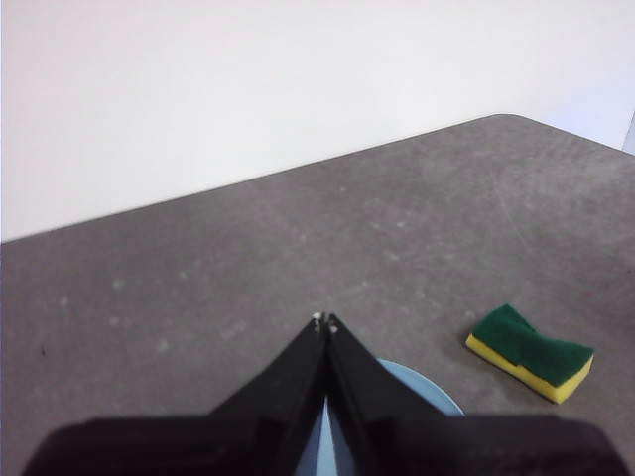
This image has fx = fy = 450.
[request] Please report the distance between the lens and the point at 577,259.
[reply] I'd estimate 63.9 centimeters.
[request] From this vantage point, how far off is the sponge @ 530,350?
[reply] The sponge @ 530,350 sits about 45.2 centimeters away.
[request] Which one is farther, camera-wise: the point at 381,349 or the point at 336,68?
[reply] The point at 336,68 is further.
